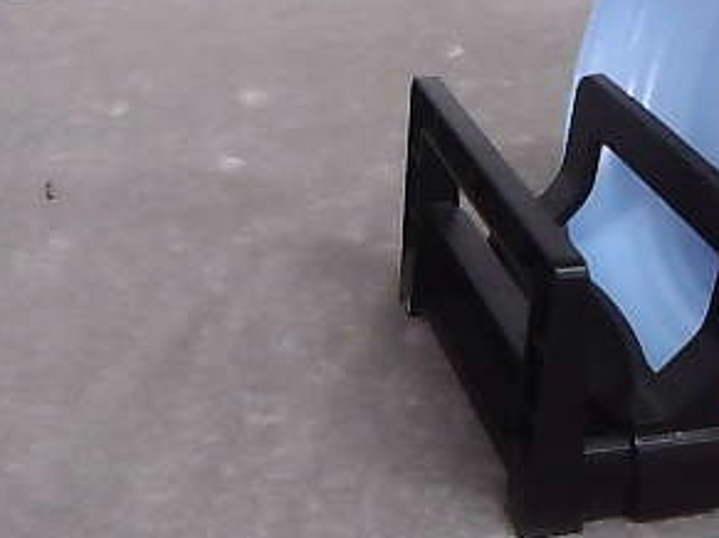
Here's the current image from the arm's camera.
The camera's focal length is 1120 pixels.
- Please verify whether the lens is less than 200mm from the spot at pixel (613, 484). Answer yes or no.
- No.
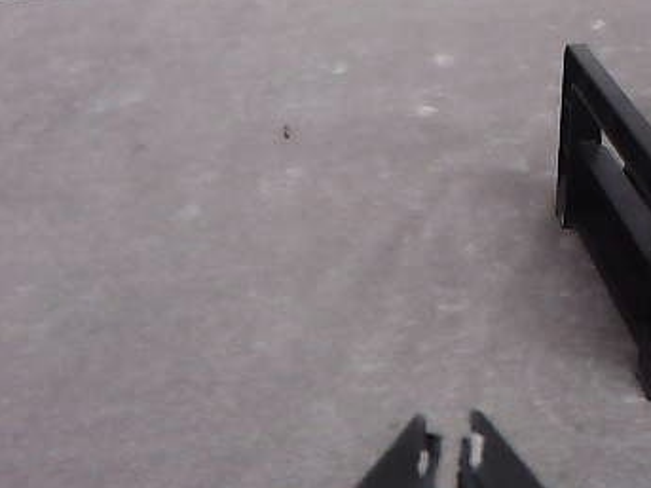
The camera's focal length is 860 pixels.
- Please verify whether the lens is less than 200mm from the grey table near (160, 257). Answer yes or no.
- No.
